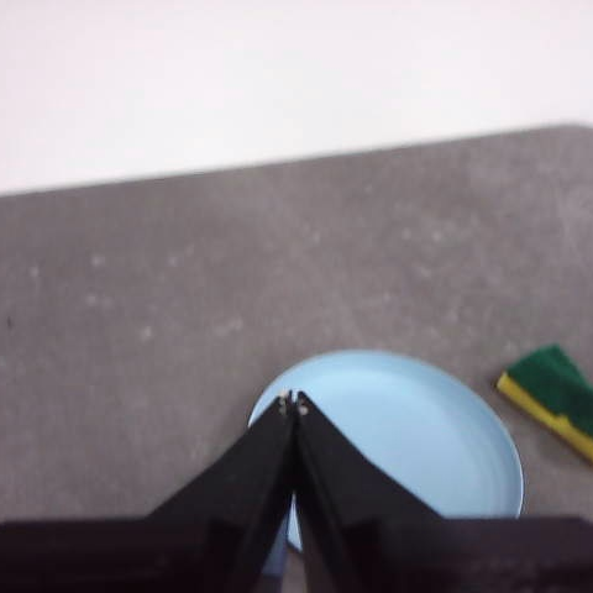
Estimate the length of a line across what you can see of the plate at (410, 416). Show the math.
Actual span ≈ 19.5 cm
Edge pixels: (288, 369), (522, 480)
Apparent span = √((522 - 288)² + (480 - 369)²) = 259 px
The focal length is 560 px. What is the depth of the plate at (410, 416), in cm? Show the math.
Depth = focal length × actual span / apparent span = 560 × 19.5 / 259 = 42.2 cm
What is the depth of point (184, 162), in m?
0.82
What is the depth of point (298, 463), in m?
0.11
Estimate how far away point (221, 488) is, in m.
0.09
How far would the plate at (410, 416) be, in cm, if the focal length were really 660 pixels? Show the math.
Depth = focal length × actual span / apparent span = 660 × 19.5 / 259 = 49.7 cm
